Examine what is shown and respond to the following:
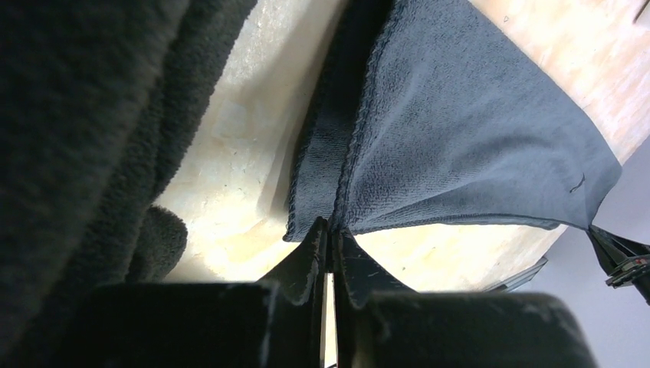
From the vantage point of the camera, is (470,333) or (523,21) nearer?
(470,333)

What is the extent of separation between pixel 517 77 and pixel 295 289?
0.763 feet

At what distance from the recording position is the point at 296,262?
0.308ft

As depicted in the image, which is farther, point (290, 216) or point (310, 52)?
point (290, 216)

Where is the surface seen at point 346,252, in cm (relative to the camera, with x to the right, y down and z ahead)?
(0.5, 2.1, 10.2)

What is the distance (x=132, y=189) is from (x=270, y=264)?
0.143 m

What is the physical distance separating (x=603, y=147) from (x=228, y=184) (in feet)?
1.711

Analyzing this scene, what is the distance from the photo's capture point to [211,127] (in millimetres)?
134

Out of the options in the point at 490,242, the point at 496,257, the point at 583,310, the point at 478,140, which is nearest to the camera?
the point at 478,140

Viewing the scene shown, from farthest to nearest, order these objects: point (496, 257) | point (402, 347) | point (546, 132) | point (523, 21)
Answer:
point (496, 257) > point (546, 132) > point (523, 21) > point (402, 347)

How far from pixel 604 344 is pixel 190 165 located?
1007mm

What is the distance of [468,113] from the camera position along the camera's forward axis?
0.228m

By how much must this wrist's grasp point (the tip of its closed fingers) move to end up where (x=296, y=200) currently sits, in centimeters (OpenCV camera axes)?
(-1.9, -1.0, 3.1)

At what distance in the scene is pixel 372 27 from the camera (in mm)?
145

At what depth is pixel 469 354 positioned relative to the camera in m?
0.030

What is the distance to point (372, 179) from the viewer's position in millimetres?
198

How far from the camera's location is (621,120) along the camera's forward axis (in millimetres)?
435

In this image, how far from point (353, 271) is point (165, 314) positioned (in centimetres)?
6.1

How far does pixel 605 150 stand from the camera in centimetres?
46.5

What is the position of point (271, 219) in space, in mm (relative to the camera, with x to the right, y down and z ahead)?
(-33, 20, 186)

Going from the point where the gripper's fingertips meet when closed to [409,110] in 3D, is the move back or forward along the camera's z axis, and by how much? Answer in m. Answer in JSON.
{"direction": "forward", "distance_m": 0.042}

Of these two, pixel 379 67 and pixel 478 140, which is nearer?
pixel 379 67

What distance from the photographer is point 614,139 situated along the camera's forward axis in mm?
468

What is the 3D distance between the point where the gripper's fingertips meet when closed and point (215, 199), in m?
0.056

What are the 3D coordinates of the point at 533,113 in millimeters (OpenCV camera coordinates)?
(174, -60, 281)

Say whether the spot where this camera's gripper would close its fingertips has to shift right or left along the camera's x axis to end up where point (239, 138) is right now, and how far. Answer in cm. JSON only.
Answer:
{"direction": "left", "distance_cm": 4.0}
